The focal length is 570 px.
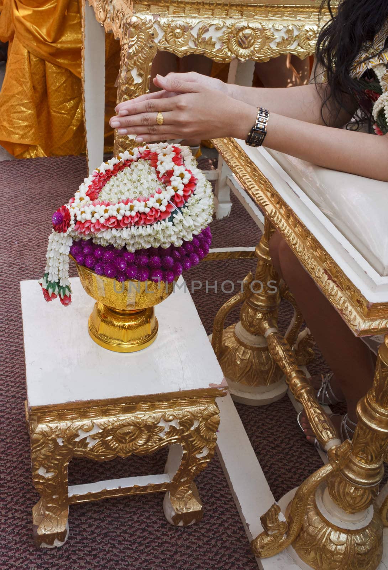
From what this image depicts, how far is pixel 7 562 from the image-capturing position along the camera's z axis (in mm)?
1004

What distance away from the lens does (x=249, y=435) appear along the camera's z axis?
133 cm

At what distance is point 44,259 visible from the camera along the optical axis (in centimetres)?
175

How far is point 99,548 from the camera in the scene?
3.45 feet

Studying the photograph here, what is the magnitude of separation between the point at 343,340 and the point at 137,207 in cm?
49

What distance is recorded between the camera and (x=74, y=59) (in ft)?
6.95

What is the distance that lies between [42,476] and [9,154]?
170 cm

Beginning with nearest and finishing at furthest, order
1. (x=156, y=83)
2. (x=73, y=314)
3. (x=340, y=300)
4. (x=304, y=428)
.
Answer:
(x=340, y=300) < (x=156, y=83) < (x=73, y=314) < (x=304, y=428)

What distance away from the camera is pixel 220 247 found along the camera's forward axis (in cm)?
194

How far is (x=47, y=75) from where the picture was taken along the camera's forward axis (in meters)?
2.14

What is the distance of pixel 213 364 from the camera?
95 centimetres

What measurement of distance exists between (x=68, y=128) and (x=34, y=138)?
0.48 feet

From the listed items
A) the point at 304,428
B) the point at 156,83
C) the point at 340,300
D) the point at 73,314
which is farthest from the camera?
the point at 304,428

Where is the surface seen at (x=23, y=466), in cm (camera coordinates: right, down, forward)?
(-35, 38, 117)

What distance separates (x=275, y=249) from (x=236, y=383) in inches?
14.7

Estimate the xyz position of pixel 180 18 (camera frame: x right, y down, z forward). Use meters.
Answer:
(-0.03, -0.60, 1.27)

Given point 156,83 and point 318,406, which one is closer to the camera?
point 156,83

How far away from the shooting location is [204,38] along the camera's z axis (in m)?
1.32

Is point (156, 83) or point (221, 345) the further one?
point (221, 345)

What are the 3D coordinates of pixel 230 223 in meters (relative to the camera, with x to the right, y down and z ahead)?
(0.13, -0.22, 2.08)

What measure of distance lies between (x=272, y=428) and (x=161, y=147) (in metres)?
0.75

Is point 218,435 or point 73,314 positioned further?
point 218,435

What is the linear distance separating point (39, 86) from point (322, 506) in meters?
1.84
